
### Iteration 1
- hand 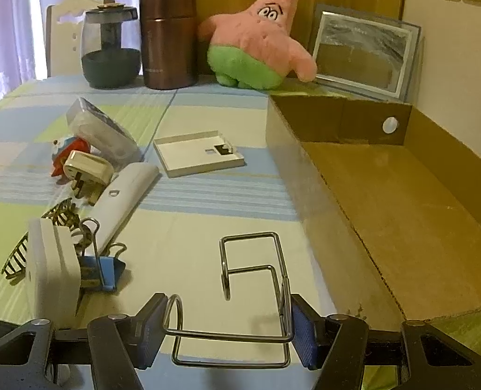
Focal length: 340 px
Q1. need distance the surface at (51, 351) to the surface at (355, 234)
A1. My estimate is 16.5 cm.

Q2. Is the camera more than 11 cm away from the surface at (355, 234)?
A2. Yes.

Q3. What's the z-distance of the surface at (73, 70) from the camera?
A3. About 125.1 cm.

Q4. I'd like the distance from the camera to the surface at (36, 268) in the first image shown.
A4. 17.4 cm from the camera.

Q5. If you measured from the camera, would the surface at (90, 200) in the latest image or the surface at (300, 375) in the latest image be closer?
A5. It's the surface at (300, 375) in the latest image.


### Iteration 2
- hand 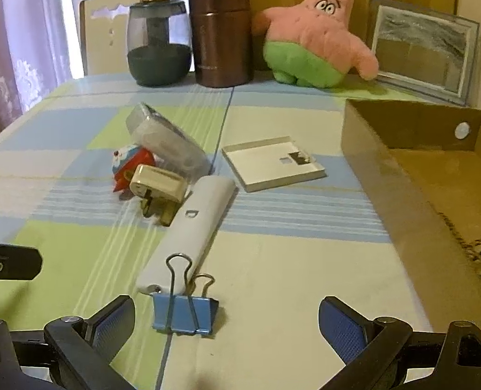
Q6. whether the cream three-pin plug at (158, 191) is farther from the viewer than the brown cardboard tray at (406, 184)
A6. Yes.

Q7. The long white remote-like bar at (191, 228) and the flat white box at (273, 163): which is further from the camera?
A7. Probably the flat white box.

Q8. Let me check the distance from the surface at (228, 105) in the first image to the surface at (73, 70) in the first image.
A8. ~102.2 cm


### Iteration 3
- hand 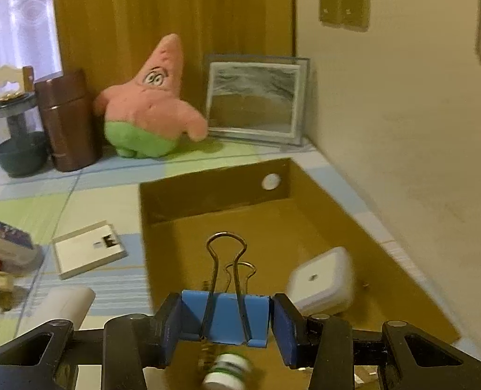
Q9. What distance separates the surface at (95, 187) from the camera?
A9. Close to 56.9 cm.

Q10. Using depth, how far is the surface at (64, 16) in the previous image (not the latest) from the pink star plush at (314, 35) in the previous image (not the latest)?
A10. They're about 135.8 cm apart.


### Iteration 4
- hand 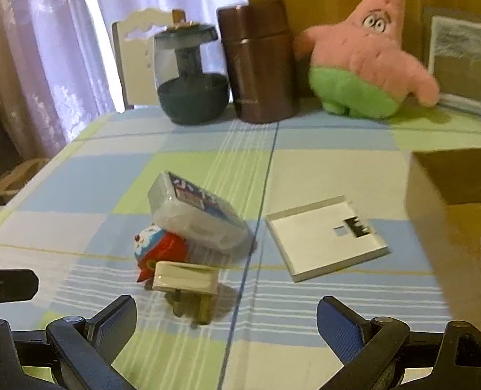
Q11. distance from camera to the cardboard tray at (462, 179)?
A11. Approximately 29.5 cm.

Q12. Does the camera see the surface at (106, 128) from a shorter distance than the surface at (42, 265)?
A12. No.


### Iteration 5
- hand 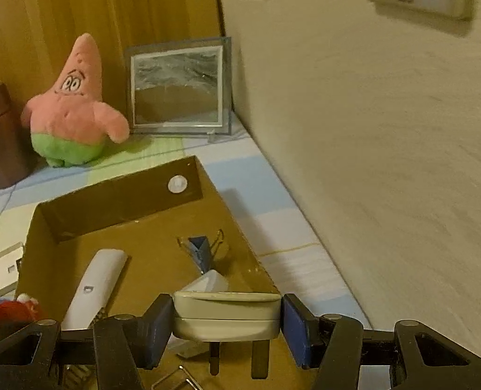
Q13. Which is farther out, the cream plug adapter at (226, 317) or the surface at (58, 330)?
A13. The cream plug adapter at (226, 317) is deeper.

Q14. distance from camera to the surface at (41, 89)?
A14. Looks like 60.0 cm.

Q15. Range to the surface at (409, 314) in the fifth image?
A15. It's 21.5 cm away.


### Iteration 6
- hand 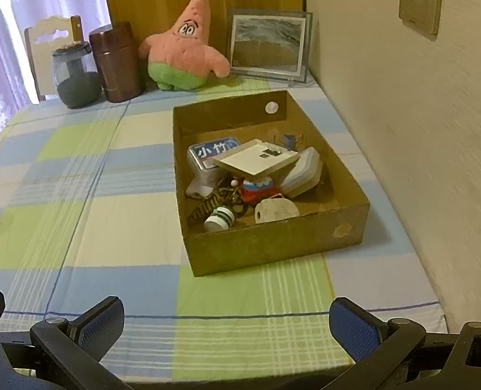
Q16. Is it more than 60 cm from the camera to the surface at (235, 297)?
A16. No.

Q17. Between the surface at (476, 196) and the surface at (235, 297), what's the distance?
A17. That's roughly 26.8 cm.

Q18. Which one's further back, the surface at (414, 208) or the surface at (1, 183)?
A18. The surface at (1, 183), I'd say.

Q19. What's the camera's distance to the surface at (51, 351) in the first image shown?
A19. It's about 6.9 cm away.

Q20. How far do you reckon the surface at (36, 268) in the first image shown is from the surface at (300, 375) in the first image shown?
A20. ~16.7 cm

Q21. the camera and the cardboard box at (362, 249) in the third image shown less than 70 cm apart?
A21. Yes.

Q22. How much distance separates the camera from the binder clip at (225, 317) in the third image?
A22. Close to 12.2 cm.

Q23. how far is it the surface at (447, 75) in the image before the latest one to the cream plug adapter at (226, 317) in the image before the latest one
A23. Close to 15.1 cm.

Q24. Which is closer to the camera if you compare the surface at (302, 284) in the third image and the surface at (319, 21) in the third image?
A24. The surface at (302, 284) in the third image sits closer.

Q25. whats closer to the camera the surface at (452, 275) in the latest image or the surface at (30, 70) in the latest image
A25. The closer one is the surface at (452, 275) in the latest image.

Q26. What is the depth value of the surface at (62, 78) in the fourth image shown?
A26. Maybe 152.8 cm.

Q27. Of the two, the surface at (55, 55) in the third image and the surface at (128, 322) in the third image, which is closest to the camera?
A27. the surface at (128, 322) in the third image

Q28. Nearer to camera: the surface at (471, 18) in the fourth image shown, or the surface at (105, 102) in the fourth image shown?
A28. The surface at (471, 18) in the fourth image shown is nearer.

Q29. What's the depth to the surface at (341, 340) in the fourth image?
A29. 10.3 cm from the camera.

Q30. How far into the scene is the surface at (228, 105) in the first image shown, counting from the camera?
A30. Close to 55.8 cm.

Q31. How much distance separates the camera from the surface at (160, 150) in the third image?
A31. Maybe 63.3 cm.

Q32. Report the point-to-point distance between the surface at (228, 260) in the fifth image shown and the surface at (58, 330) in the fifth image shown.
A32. About 28.1 cm.

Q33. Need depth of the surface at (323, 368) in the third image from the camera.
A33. Depth: 6.7 cm.

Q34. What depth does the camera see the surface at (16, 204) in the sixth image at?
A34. 53.6 cm.

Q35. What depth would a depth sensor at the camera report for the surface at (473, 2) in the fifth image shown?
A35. About 10.9 cm.

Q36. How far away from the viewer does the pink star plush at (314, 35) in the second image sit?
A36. That's 51.7 cm.

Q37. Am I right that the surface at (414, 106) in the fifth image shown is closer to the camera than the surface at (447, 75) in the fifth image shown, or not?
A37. No.

